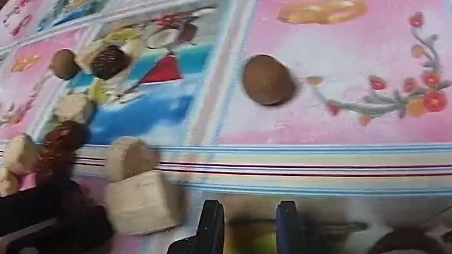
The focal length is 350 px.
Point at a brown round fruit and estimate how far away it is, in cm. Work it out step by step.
Location: (267, 79)
Opposite edges: (247, 62), (286, 101)
Span in pixels = √((286 − 247)² + (101 − 62)²) = 55 px
Actual span ≈ 2.6 cm
Depth = focal length × actual span ÷ span in pixels = 350 × 2.6 ÷ 55 = 16.5 cm
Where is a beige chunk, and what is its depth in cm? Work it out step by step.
Location: (143, 203)
Opposite edges: (136, 175), (151, 232)
Span in pixels = √((151 − 136)² + (232 − 175)²) = 59 px
Actual span ≈ 2.4 cm
Depth = focal length × actual span ÷ span in pixels = 350 × 2.4 ÷ 59 = 14.2 cm
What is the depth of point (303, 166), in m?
0.146
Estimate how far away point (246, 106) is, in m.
0.177
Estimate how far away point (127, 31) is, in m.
0.262
